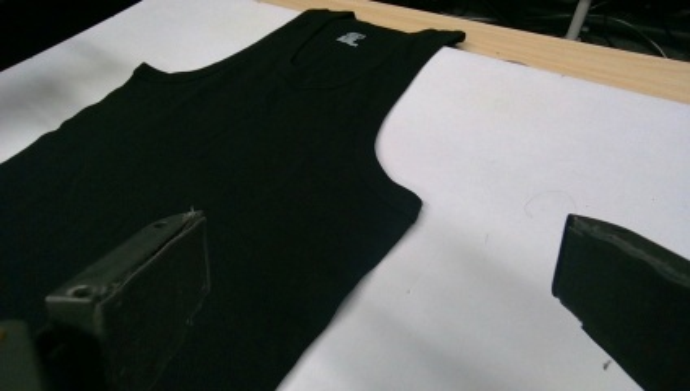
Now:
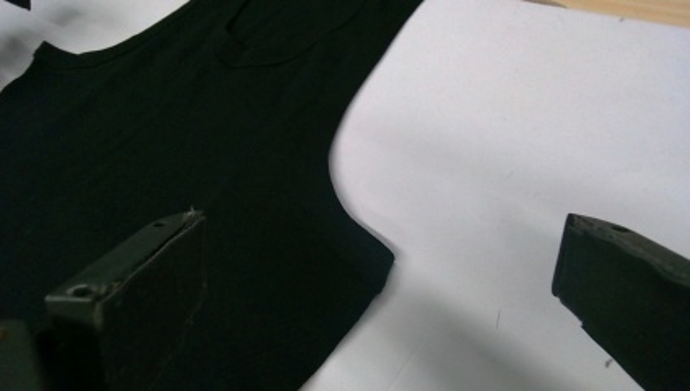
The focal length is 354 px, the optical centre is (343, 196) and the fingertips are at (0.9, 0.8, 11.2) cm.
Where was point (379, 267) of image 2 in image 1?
[412, 207]
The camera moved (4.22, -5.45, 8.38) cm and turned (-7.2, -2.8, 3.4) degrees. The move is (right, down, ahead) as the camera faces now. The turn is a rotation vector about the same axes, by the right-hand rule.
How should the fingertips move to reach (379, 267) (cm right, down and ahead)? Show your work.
Match in image 1: (412, 207)
Lens distortion: small
Without the rotation = (412, 207) rotated by (7.2, 2.8, -3.4) degrees = (430, 158)
Parallax in y = 158 − 267 = -109 px
Pixels from centre = 158 − 196 = -38 px
Depth = (focal length × move down − pixels from centre × move ahead) / parallax = (354 × (-5.45) − (-38) × 8.38) / (-109) = (-1929.3 − (-318.44)) / (-109) = -1610.86 / (-109) = 14.8 cm
Right of the camera = (x − centre x) × depth / focal length = (379 − 343) × 14.8 / 354 = 1.5 cm
Down from the camera = (y − centre y) × depth / focal length = (267 − 196) × 14.8 / 354 = 3.0 cm
From the fingertips = (right, down, depth) − fingertips = (1.5, 3.0, 14.8) − (0.9, 0.8, 11.2) = (0.6, 2.2, 3.6) cm
Between the fingers? no
